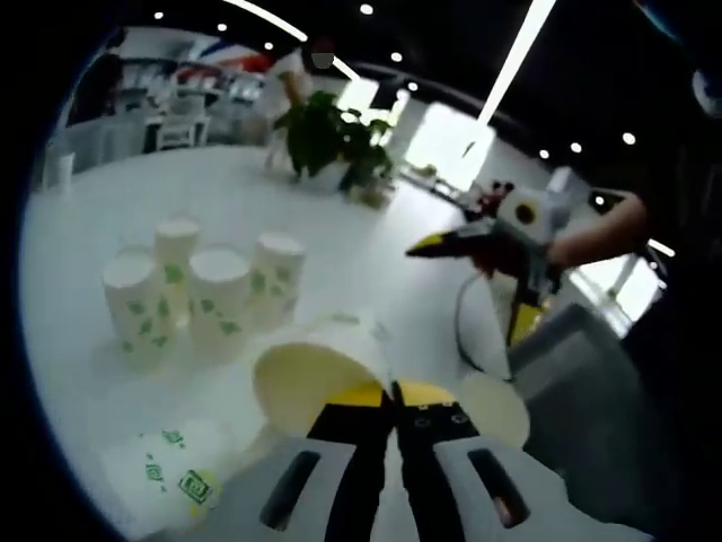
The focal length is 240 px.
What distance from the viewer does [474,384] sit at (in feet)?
0.522

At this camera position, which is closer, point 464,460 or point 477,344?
point 464,460

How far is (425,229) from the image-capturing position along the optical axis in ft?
2.644

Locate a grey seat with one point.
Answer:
(587,384)

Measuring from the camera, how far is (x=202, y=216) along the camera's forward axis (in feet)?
1.057

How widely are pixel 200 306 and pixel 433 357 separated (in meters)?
0.266

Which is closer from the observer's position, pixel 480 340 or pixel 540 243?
pixel 540 243

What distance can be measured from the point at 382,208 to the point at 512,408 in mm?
719

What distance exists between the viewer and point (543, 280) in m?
0.233

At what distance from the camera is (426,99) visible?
13.565 feet

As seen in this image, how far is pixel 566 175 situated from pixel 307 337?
5392 mm

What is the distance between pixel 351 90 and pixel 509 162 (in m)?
3.866

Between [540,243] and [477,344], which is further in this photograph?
[477,344]

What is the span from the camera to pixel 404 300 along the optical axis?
376 millimetres

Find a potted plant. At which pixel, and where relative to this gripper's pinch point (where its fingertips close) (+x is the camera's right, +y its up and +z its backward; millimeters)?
[333,136], offset (-138, 432, -431)

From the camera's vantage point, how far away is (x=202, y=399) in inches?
5.16

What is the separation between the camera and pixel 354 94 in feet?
13.953

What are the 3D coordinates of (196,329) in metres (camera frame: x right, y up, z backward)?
(-0.152, -0.041, -0.146)

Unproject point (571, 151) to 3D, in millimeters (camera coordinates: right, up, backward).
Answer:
(3590, 2432, -3105)

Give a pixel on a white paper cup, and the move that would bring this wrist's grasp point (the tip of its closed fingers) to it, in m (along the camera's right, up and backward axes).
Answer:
(322, 373), offset (-0.024, 0.010, 0.030)
